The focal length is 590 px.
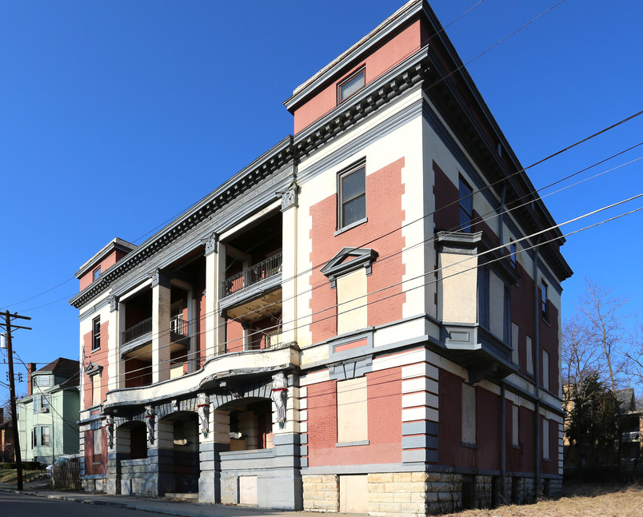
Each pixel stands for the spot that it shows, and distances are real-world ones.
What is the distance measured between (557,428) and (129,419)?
23.7m

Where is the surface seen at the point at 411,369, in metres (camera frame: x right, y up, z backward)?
(2.74, -3.38, -17.92)

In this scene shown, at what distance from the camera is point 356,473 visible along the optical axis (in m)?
18.9

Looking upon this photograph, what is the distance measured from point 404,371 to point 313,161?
939cm

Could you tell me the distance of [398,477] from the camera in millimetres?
17541

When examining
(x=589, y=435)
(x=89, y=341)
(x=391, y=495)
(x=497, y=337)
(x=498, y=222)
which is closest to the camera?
(x=391, y=495)

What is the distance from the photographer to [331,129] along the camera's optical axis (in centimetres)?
2228

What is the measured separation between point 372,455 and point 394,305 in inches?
187

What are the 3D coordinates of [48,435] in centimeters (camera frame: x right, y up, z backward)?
(-2798, -1819, -6071)

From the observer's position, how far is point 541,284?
33.1 m

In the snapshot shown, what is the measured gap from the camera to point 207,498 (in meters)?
24.3

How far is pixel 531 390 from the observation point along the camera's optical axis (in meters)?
28.3

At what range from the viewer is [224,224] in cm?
2749

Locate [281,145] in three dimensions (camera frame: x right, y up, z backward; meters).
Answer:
(-1.64, 4.59, -23.98)

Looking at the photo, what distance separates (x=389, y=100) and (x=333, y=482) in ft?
43.0

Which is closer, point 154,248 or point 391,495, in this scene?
point 391,495

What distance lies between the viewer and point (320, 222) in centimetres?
2232

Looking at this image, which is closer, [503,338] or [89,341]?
[503,338]

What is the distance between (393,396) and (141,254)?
2054cm

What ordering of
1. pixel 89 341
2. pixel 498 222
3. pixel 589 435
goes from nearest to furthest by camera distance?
1. pixel 498 222
2. pixel 89 341
3. pixel 589 435

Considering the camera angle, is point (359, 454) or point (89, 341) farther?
point (89, 341)

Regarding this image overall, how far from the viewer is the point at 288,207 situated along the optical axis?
2383 cm

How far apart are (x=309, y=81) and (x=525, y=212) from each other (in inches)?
508
